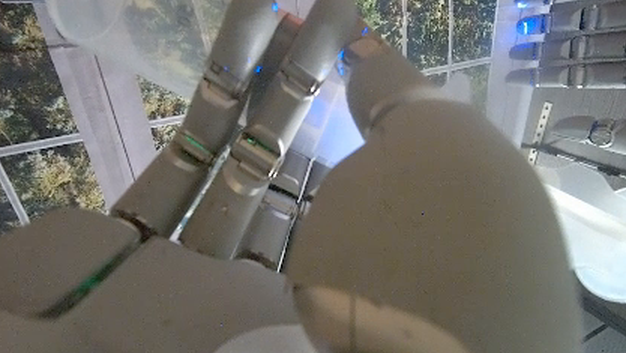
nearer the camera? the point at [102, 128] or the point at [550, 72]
The point at [550, 72]
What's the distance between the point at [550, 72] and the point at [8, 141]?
66.8 centimeters
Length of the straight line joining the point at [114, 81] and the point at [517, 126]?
88.8 centimeters
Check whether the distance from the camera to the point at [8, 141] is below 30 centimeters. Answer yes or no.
No
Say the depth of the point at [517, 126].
86.2 centimeters
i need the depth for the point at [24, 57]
44.4 centimeters
